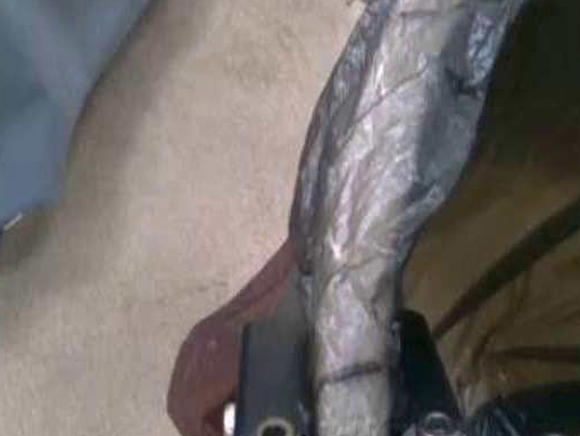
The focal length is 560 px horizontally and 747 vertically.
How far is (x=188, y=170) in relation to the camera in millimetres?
598

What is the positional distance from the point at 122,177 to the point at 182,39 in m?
0.208

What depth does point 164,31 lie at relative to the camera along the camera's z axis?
728mm

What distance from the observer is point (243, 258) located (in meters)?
0.553

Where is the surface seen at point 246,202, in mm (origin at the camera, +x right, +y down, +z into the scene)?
(-46, -11, 590)

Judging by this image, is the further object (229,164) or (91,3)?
(229,164)

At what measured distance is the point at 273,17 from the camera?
2.615ft

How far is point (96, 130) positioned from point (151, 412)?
0.265 metres

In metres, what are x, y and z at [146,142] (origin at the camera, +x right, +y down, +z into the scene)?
(-0.156, -0.060, 0.607)

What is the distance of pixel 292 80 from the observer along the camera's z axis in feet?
2.377

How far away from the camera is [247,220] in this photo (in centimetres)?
57.8

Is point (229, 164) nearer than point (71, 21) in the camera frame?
No

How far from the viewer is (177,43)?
2.355 feet

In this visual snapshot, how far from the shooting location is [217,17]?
2.522 ft

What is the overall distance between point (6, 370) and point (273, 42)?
0.468m

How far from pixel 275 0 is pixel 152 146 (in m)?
0.305

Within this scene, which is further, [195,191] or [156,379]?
[195,191]
